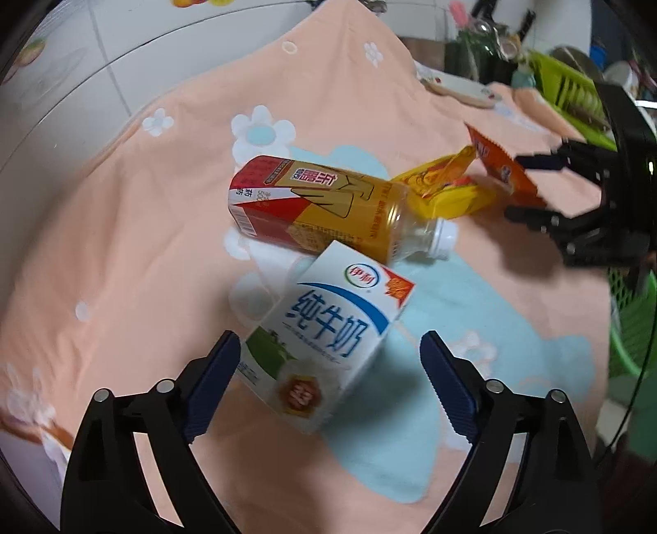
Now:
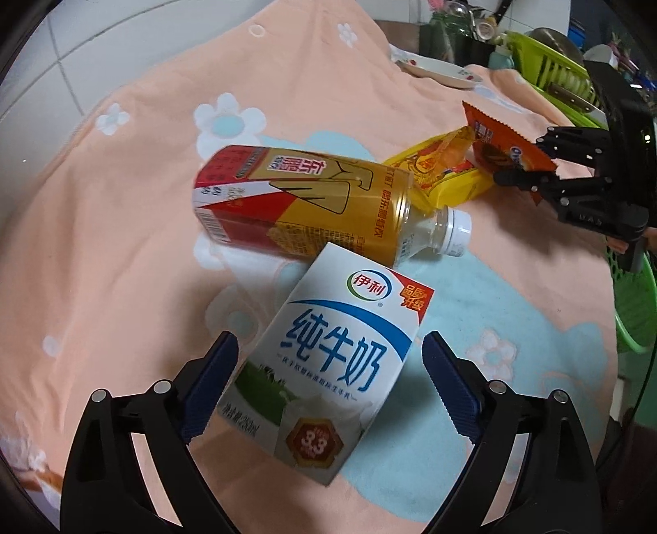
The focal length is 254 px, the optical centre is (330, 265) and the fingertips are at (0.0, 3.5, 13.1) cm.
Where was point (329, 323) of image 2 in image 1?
[326, 302]
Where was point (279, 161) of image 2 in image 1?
[300, 172]
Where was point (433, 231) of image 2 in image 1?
[425, 237]
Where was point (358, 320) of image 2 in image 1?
[349, 301]
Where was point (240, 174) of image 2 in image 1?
[268, 181]
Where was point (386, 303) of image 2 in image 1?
[373, 291]
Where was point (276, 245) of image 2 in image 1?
[293, 240]
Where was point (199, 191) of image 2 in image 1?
[234, 191]
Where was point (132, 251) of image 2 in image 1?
[168, 237]
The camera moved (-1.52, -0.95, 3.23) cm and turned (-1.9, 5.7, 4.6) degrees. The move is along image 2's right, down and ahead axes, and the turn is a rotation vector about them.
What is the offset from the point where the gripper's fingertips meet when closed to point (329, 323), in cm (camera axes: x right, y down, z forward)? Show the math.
Same point in image 1: (326, 302)
Lens distortion: small
With the camera's turn undone = (326, 302) rotated by (1.9, -5.7, -4.6) degrees = (303, 295)
Disparity in y = 295 - 323 = -28 px
Pixels from centre = 295 - 265 = 30 px
Depth = (focal length × move down - pixels from centre × move ahead) / disparity = (254 × (-0.95) - 30 × 3.23) / (-28) = (-241.3 - 96.9) / (-28) = -338.2 / (-28) = 12.1 cm
Right of the camera = (x - centre x) × depth / focal length = (329 - 330) × 12.1 / 254 = 0.0 cm
Down from the camera = (y - centre y) × depth / focal length = (323 - 265) × 12.1 / 254 = 2.8 cm
Offset = (right, down, depth) - fingertips = (0.0, 2.8, 12.1) - (0.0, 3.5, 13.1) = (0.0, -0.7, -1.0) cm
Would the fingertips close on that exact spot? yes
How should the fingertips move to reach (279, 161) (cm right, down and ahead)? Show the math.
Same point in image 1: (300, 172)
Lens distortion: too large to triangulate
Depth by eye ≈ 14.5 cm
Right of the camera ≈ -3.1 cm
Down from the camera ≈ -6.4 cm
Offset = (right, down, depth) - fingertips = (-3.1, -6.4, 14.5) - (0.0, 3.5, 13.1) = (-3.1, -9.9, 1.4) cm
Would the fingertips close on that exact spot? no
